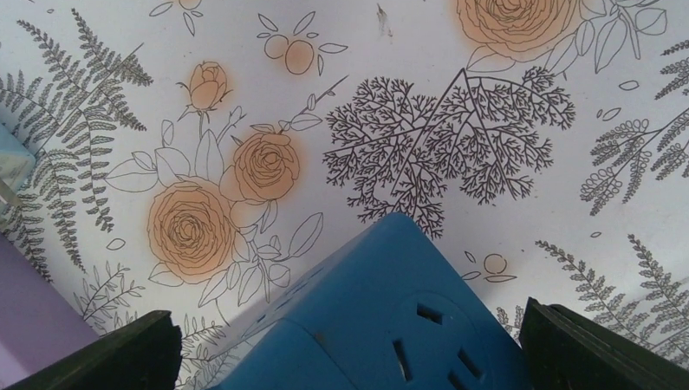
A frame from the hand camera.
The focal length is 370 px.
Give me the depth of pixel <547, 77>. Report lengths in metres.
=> 0.122 m
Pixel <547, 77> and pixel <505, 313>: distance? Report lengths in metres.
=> 0.081 m
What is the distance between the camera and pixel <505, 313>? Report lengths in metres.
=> 0.126 m
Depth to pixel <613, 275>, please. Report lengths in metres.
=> 0.119 m
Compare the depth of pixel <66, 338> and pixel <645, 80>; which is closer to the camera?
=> Pixel <645, 80>
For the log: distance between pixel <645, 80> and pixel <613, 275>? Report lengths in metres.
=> 0.063 m
